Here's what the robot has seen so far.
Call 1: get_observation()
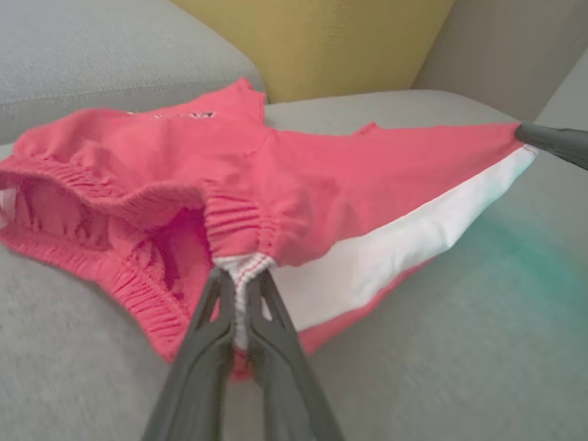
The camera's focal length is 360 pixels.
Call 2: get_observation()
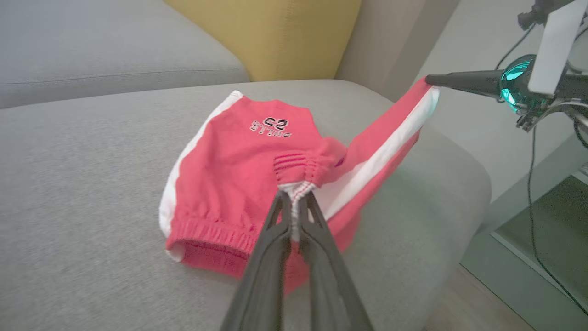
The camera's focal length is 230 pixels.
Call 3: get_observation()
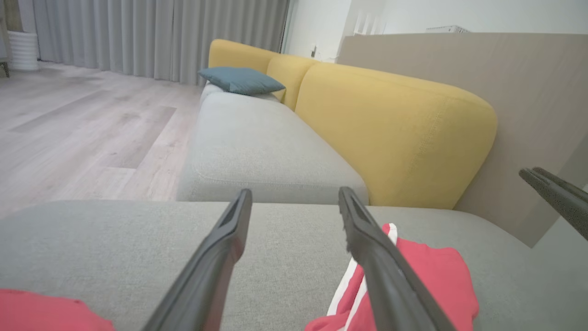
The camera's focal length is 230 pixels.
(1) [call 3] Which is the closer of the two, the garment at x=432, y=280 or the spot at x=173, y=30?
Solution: The garment at x=432, y=280.
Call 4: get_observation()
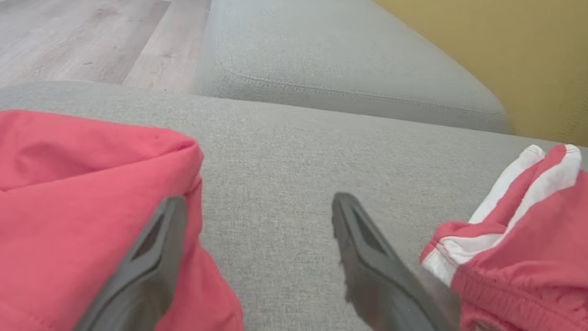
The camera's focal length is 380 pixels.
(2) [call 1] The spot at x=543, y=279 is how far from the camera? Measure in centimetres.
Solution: 29.2 centimetres.
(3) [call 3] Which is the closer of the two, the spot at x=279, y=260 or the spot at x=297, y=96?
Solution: The spot at x=279, y=260.
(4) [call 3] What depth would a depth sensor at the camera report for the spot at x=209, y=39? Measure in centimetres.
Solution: 299.5 centimetres.
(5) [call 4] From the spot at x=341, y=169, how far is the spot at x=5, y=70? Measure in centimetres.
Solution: 124.6 centimetres.
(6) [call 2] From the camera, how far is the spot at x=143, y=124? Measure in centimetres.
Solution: 28.8 centimetres.
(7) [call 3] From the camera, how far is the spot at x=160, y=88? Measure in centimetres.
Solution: 259.8 centimetres.
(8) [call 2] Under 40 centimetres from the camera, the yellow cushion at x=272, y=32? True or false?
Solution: False.
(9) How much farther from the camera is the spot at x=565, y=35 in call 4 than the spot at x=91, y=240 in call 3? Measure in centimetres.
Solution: 39.4 centimetres.
